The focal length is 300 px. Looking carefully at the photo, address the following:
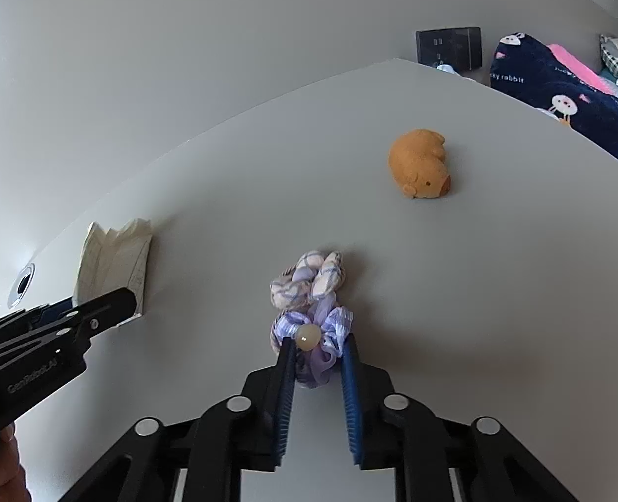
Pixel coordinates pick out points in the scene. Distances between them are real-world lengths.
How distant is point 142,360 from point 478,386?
6.80 inches

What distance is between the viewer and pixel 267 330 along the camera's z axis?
14.3cm

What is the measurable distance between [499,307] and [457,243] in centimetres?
4.2

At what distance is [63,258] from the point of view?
0.24 metres

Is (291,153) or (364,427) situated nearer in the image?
(364,427)

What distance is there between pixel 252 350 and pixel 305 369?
3.6 cm

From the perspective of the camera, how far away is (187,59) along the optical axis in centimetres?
25.4

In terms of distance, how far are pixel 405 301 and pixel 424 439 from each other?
0.08 m

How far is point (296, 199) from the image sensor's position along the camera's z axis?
199 mm

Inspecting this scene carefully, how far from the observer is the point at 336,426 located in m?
0.11

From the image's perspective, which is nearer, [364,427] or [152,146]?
[364,427]

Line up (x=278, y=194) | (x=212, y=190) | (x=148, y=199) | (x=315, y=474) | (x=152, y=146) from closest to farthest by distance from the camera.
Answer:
(x=315, y=474) → (x=278, y=194) → (x=212, y=190) → (x=148, y=199) → (x=152, y=146)

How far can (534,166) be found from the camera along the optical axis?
0.17 m

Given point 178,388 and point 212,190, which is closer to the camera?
point 178,388

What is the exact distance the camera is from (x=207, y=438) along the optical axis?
0.06 m

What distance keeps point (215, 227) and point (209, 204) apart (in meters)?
0.03

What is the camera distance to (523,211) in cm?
15.2

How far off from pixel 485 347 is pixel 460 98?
0.849 feet

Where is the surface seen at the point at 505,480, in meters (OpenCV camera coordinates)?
(0.043, 0.049, 0.041)

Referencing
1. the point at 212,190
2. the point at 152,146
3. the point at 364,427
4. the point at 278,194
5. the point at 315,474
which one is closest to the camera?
the point at 364,427

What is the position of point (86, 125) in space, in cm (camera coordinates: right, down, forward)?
(-23.5, -13.6, 23.5)

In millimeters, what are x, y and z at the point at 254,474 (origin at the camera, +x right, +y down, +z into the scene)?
(-24, 93, 100)

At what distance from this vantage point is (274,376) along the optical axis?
0.09 m
